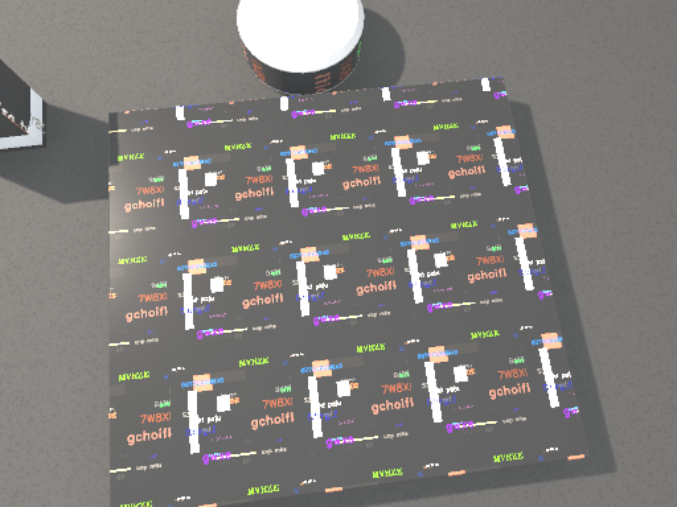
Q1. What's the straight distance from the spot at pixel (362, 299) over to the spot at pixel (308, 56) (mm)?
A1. 160 millimetres

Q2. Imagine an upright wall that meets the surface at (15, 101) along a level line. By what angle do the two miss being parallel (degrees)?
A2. 0 degrees

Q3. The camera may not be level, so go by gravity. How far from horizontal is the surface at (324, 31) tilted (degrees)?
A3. 0 degrees

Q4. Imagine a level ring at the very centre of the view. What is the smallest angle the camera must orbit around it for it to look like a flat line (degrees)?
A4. 76 degrees

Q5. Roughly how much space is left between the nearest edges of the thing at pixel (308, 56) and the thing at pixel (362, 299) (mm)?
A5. 12 millimetres

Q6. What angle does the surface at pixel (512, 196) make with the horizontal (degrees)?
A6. 0 degrees

